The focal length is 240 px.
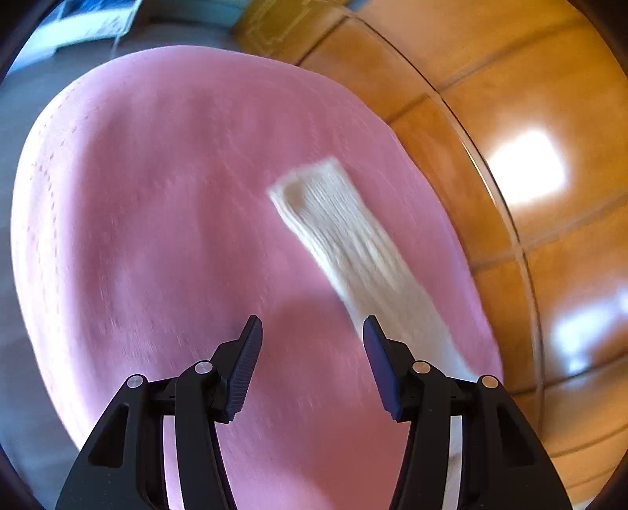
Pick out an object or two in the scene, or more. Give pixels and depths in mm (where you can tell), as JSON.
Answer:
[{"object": "pink cover", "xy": [156, 216], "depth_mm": 117}, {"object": "cream ribbed sleeve", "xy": [345, 235]}]

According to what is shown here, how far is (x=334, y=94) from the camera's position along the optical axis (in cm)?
28.2

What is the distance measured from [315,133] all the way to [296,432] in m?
0.255

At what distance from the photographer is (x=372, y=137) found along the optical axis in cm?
30.7

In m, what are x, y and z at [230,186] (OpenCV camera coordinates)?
(-0.056, -0.051, 0.152)

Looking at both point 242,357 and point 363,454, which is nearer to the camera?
point 242,357

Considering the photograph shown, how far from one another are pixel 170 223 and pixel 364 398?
17.8 cm

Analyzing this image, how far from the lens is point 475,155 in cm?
38.8

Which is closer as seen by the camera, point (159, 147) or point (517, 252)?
point (159, 147)

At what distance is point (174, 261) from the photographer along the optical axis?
0.386 feet

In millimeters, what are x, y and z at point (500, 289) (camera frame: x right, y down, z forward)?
(418, 59, 425)

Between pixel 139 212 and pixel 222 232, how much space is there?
0.054 metres

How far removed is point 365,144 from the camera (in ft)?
0.934

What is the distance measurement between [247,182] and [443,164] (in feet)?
1.509

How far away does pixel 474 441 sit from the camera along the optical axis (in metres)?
0.045

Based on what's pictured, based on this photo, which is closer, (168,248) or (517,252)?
(168,248)

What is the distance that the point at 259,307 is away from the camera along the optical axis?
0.463ft

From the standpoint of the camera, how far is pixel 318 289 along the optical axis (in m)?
0.171
